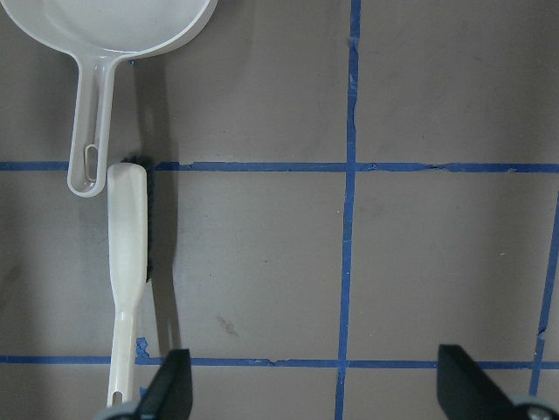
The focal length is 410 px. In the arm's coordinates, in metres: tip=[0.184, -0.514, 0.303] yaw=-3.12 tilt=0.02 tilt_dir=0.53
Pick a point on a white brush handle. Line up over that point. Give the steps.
White brush handle: pixel (127, 192)
Going straight down, the gripper lands at: (298, 227)
Error right in the image ~ -0.171 m
Error up in the image ~ 0.049 m
Image right, in the arm's axes = (cos(yaw), sin(yaw)) = (cos(-3.12), sin(-3.12)) = (-1.000, -0.022)
Image up, in the arm's axes = (-sin(yaw), cos(yaw)) = (0.022, -1.000)
Move = error right * image right + error up * image up = -0.171 * (-1.000, -0.022) + 0.049 * (0.022, -1.000) = (0.172, -0.045) m
New position = tip + move = (0.184, -0.514) + (0.172, -0.045) = (0.356, -0.559) m
Length of the move = sqrt(0.172**2 + (-0.045)**2) = 0.178 m
Lined up already (within 0.02 m)? 0.178 >= 0.02, so no
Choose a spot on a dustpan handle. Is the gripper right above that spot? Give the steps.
Dustpan handle: pixel (96, 82)
Going straight down, the gripper lands at: (298, 227)
Error right in the image ~ -0.186 m
Error up in the image ~ 0.152 m
Image right, in the arm's axes = (cos(yaw), sin(yaw)) = (cos(-3.12), sin(-3.12)) = (-1.000, -0.022)
Image up, in the arm's axes = (-sin(yaw), cos(yaw)) = (0.022, -1.000)
Move = error right * image right + error up * image up = -0.186 * (-1.000, -0.022) + 0.152 * (0.022, -1.000) = (0.189, -0.148) m
New position = tip + move = (0.184, -0.514) + (0.189, -0.148) = (0.373, -0.662) m
Length of the move = sqrt(0.189**2 + (-0.148)**2) = 0.240 m
Lined up (within 0.02 m)? 0.240 >= 0.02, so no
